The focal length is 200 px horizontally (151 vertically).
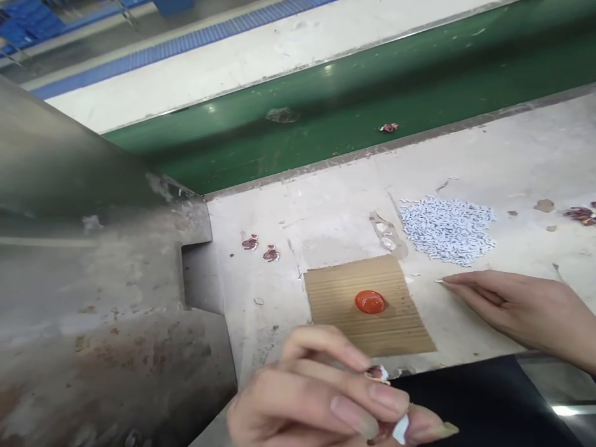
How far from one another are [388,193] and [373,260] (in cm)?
15.2

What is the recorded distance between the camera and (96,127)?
0.656 meters

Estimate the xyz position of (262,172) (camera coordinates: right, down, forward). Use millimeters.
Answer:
(-72, -139, 417)

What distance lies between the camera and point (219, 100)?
0.574 meters

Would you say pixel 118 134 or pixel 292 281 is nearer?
pixel 292 281

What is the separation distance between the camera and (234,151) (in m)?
0.459

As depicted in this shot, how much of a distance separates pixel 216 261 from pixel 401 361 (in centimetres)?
32.1

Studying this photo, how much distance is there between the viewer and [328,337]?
119mm

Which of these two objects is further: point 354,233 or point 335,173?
point 335,173

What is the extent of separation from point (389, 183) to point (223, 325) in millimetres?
399

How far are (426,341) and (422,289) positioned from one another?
0.081 m

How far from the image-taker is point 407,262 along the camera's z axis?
11.26 inches

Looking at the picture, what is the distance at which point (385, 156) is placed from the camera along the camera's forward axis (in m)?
0.370

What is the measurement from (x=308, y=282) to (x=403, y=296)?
0.133 meters

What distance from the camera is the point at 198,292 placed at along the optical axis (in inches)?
13.13

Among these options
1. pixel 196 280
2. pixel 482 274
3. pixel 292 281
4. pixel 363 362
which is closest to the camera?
pixel 363 362

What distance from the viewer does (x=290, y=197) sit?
1.229 feet

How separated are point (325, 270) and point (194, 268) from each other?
8.98 inches

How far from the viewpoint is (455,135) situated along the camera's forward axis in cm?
36.1

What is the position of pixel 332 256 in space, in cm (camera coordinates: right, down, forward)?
(5.4, 6.8, 31.2)

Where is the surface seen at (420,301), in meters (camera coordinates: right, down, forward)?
(0.164, 0.139, 0.263)

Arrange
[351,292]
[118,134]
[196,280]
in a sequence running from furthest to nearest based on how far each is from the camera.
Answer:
[118,134]
[196,280]
[351,292]

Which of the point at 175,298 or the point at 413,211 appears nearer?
the point at 175,298
